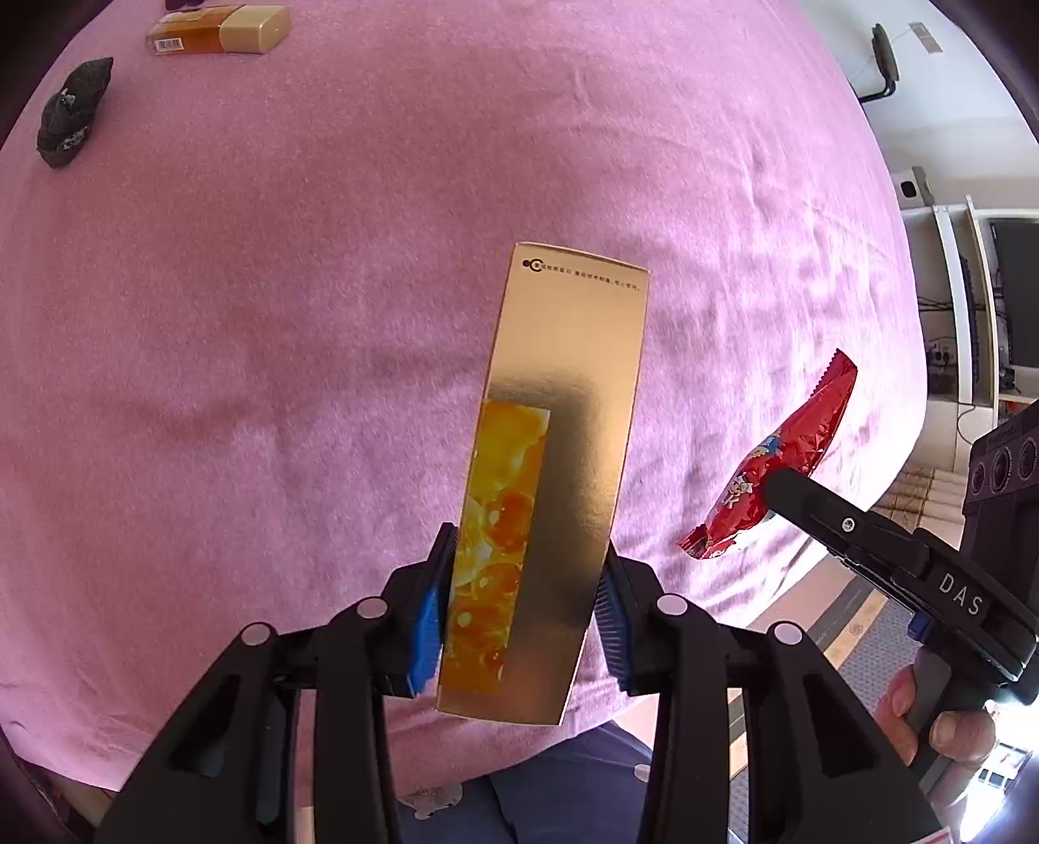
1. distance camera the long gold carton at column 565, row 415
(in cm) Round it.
I'd say 10 centimeters.
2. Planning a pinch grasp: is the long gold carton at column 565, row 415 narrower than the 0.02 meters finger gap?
No.
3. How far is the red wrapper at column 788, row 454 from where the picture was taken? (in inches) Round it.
Roughly 6 inches from the viewpoint.
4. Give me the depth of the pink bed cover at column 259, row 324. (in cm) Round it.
That's 15 centimeters.
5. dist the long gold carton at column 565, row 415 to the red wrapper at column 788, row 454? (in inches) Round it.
Roughly 5 inches.
